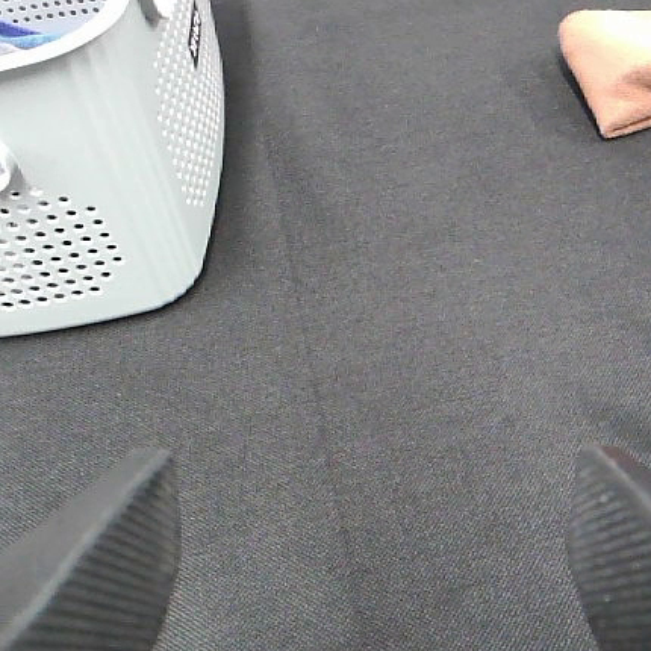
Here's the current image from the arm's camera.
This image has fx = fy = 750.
Question: Along the approach axis only, how far from the fingertips to the basket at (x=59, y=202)?
Answer: 27.2 centimetres.

Question: The gripper must shift which way to line up with the basket, left or right?
Answer: Left.

